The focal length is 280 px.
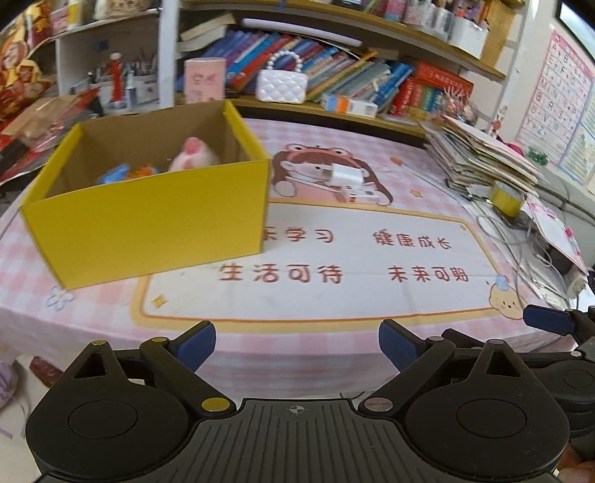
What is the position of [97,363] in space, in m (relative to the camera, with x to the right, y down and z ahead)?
(-0.072, 0.038, 0.075)

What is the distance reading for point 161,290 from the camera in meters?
0.26

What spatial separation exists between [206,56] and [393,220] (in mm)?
654

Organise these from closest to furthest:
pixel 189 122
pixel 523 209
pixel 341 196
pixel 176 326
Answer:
pixel 176 326, pixel 189 122, pixel 341 196, pixel 523 209

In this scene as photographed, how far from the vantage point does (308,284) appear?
0.30 m

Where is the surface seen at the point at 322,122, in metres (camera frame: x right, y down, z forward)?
(0.065, -0.364, 0.688)

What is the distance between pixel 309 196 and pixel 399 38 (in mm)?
619

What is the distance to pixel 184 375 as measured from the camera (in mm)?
72

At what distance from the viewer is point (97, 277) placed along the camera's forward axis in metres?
0.24

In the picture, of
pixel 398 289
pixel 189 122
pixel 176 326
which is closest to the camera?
pixel 176 326

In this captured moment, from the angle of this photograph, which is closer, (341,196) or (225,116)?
(225,116)

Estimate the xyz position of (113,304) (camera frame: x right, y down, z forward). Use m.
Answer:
(-0.192, 0.049, 0.238)

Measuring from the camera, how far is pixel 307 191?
433 mm

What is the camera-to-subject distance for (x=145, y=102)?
664 millimetres

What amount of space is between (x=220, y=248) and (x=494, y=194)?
1.960 feet

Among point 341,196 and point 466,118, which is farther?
point 466,118

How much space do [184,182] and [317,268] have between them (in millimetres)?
177

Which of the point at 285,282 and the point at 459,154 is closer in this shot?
the point at 285,282

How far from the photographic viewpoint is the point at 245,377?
10.12 inches

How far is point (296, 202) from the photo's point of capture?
40.6 cm

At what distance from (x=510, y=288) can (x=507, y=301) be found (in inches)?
1.48

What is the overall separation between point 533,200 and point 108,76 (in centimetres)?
127.8

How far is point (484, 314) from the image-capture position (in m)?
0.31
